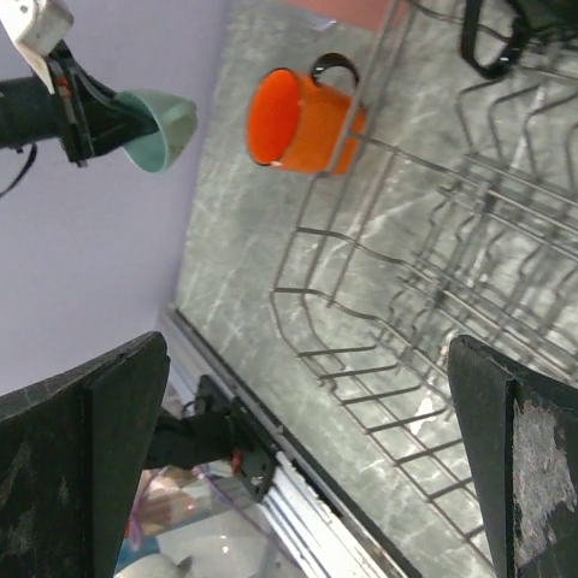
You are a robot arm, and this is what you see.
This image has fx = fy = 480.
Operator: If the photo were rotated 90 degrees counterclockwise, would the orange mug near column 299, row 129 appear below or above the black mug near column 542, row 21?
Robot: below
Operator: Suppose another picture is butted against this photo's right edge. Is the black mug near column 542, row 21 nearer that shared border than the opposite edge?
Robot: yes
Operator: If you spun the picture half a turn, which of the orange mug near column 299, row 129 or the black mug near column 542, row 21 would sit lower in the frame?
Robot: the black mug
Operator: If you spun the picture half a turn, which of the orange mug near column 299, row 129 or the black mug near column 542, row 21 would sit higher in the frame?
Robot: the orange mug
